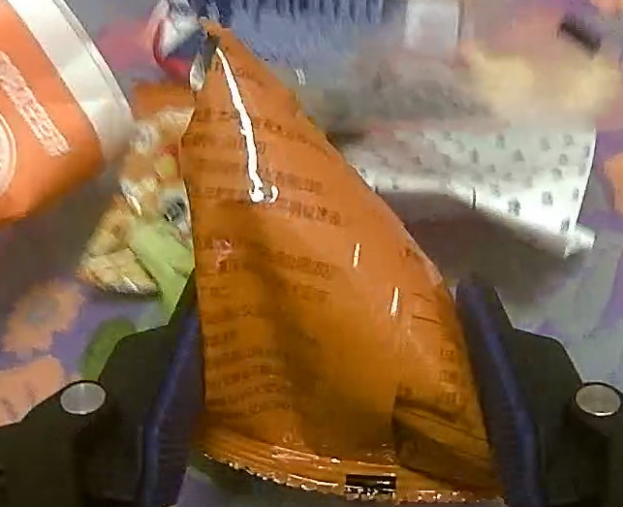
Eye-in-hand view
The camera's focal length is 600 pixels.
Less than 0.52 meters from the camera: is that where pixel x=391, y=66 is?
Yes.
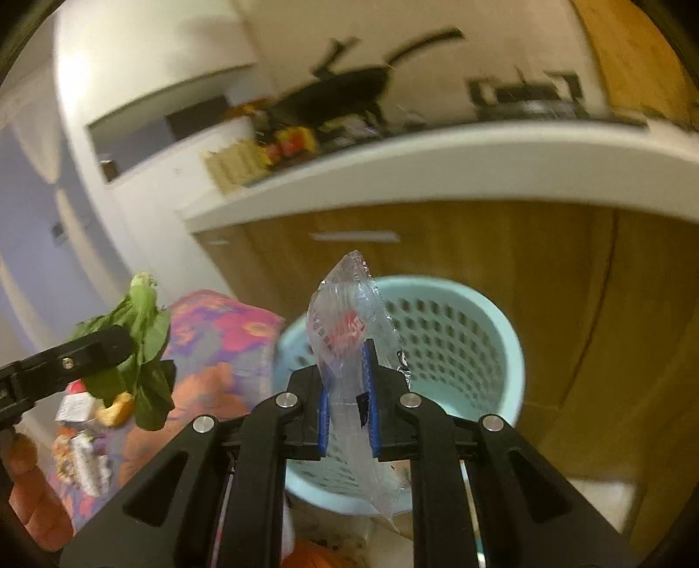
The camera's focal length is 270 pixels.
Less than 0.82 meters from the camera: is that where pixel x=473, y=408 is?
Yes.
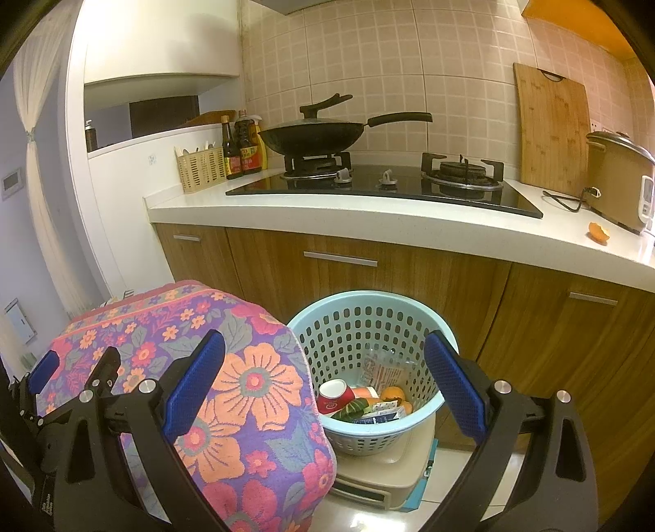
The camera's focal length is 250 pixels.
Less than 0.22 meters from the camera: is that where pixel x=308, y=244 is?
No.
